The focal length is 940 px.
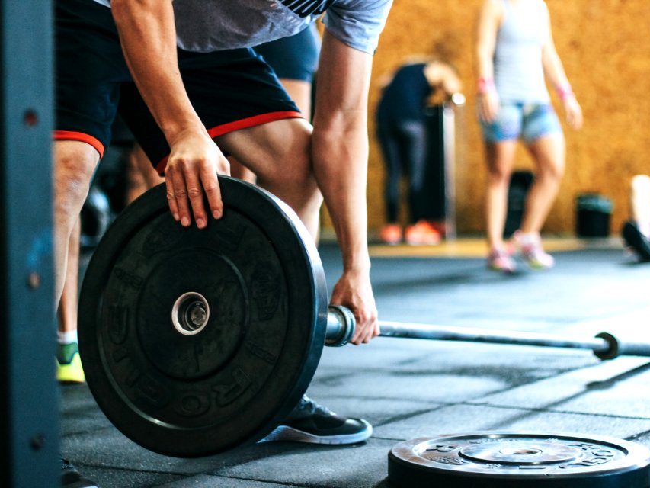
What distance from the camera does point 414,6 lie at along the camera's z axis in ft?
28.5

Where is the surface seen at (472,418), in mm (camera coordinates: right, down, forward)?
(284, 337, 1824)

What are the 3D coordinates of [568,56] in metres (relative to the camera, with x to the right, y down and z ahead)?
(2.05, -1.58, 7.96)

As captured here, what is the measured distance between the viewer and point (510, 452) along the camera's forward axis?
1373 millimetres

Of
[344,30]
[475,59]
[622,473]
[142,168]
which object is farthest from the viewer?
[475,59]

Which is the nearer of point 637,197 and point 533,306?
point 533,306

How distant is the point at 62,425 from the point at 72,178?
1.79 feet

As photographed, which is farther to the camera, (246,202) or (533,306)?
(533,306)

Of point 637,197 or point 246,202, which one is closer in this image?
point 246,202

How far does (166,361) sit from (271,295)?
7.4 inches

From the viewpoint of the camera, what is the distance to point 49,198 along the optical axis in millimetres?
815

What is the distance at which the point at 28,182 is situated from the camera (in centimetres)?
79

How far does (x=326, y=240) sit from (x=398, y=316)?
4834mm

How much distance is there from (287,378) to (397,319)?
2.08m

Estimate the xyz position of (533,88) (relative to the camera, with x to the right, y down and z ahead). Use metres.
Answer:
(1.07, -0.80, 4.85)

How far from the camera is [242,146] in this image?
1.71m

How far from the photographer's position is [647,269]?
193 inches

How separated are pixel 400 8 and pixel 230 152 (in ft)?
24.2

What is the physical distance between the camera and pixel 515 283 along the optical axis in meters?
4.41

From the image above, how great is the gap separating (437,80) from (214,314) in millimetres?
6558

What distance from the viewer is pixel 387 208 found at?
7.51m

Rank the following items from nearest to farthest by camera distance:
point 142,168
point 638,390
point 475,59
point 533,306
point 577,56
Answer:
1. point 638,390
2. point 142,168
3. point 533,306
4. point 475,59
5. point 577,56

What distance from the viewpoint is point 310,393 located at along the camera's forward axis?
213 cm
